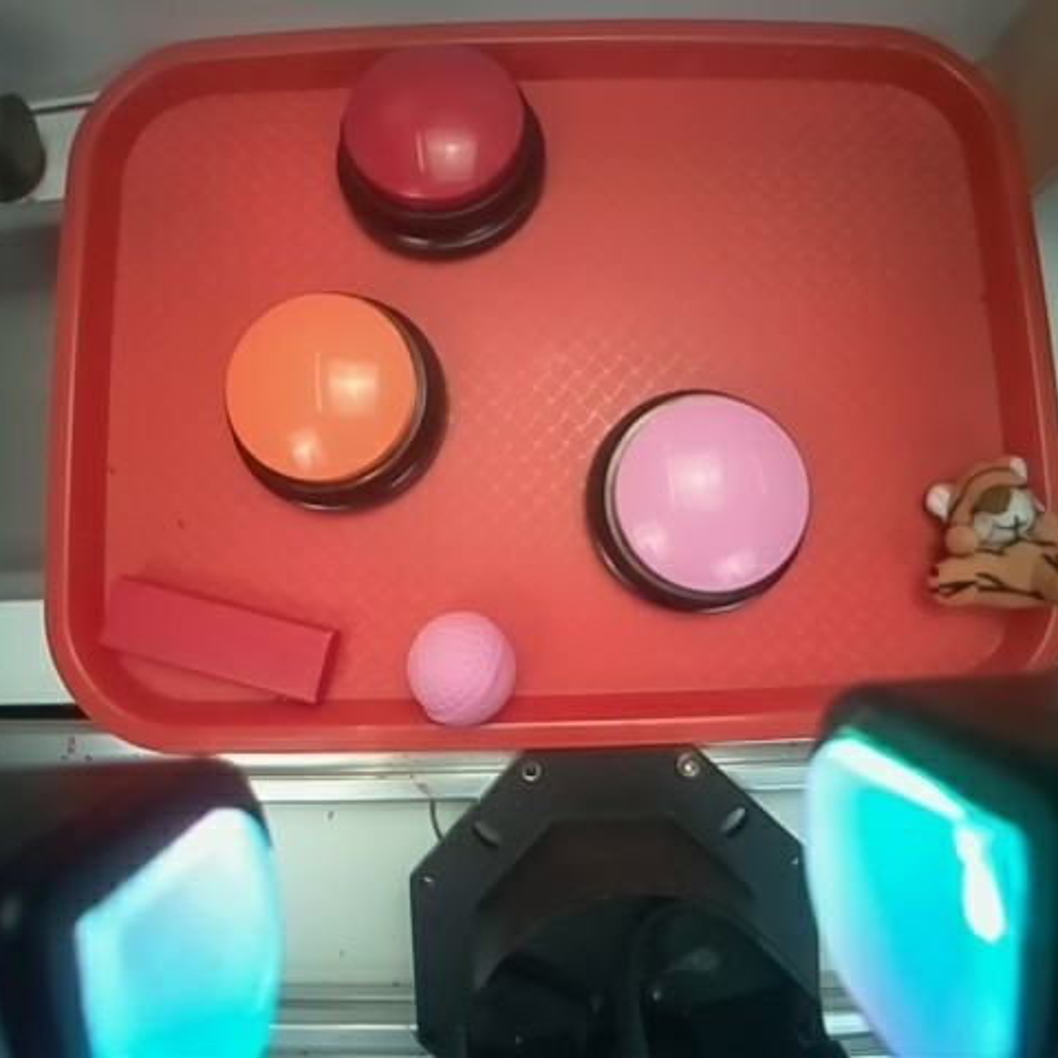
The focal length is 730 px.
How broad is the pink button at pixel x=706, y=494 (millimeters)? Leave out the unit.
74
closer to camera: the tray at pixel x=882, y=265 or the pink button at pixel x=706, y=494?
pink button
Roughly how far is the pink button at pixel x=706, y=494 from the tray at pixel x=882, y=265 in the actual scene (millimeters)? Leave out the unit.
142
